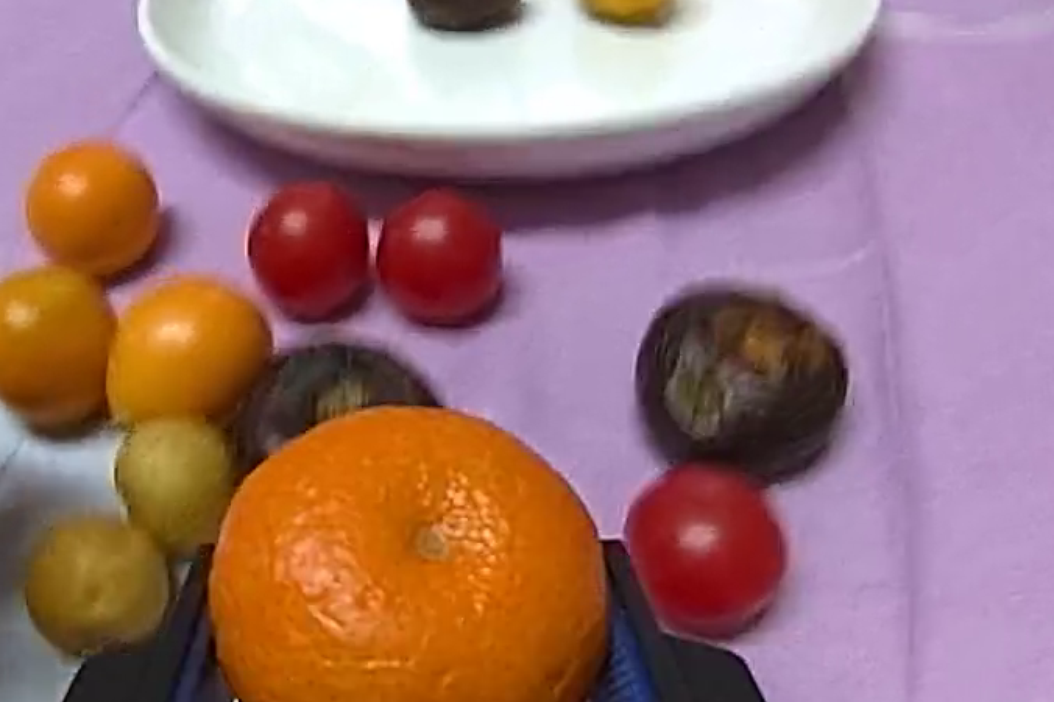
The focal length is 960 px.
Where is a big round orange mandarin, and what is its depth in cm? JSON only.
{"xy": [409, 577], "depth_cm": 9.2}
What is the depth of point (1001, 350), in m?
0.196
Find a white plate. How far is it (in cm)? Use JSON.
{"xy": [270, 14], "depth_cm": 35.0}
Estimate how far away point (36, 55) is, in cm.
35.8
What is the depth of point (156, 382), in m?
0.195
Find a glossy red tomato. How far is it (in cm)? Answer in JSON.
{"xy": [703, 535], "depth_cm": 15.6}
